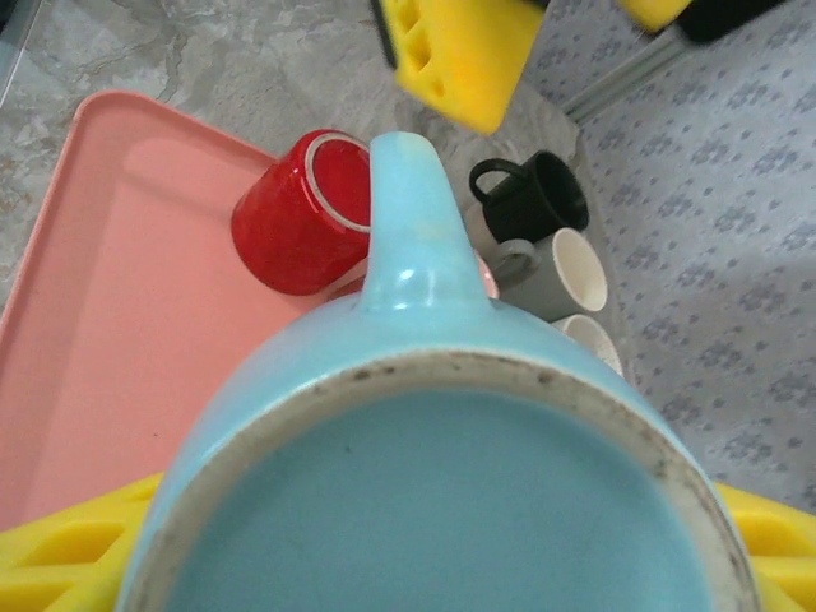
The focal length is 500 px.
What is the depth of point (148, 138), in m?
0.32
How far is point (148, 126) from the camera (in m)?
0.32
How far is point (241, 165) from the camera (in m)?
0.36
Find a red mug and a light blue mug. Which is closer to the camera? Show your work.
Red mug: pixel (301, 222), depth ~ 29.5 cm
Light blue mug: pixel (417, 451), depth ~ 4.5 cm
Comparison: 4.5 < 29.5
Closer: light blue mug
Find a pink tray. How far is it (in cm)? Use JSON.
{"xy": [134, 311], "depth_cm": 28.1}
